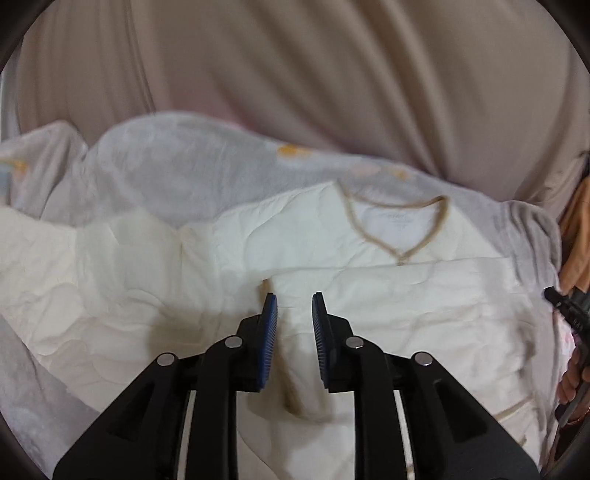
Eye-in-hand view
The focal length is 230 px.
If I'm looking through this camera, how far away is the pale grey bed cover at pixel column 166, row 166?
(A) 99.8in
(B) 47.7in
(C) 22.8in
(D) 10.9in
(D) 10.9in
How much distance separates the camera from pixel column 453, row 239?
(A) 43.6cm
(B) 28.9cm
(B) 28.9cm
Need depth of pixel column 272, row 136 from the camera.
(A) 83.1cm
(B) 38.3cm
(B) 38.3cm
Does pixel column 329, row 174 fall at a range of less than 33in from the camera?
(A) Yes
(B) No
(A) Yes
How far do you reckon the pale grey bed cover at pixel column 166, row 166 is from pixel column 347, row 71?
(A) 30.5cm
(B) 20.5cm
(A) 30.5cm
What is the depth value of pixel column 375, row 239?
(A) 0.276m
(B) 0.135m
(A) 0.276m
